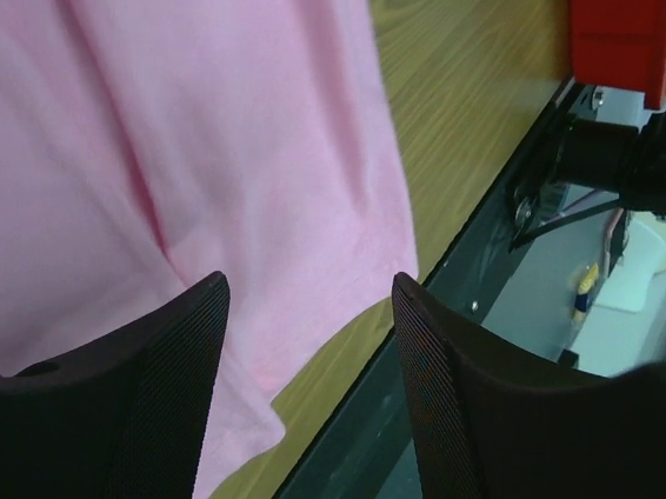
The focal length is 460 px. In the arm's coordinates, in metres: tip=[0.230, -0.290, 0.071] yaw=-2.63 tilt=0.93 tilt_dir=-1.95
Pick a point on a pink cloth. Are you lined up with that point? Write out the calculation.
Pink cloth: pixel (167, 107)
Going straight down, the gripper lands at: (214, 238)
Offset right in the picture ≈ -0.016 m
Offset up in the picture ≈ 0.053 m
Picture right, in the arm's axes = (cos(yaw), sin(yaw)) = (cos(-2.63), sin(-2.63)) = (-0.872, -0.490)
Picture up, in the arm's axes = (-sin(yaw), cos(yaw)) = (0.490, -0.872)
Move = offset right × picture right + offset up × picture up = -0.016 × (-0.872, -0.490) + 0.053 × (0.490, -0.872) = (0.040, -0.038) m
Target = tip + move = (0.230, -0.290) + (0.040, -0.038) = (0.270, -0.328) m
Distance to move = √(0.040² + (-0.038)²) = 0.055 m
Lined up (within 0.02 m)? 0.055 ≥ 0.02, so no
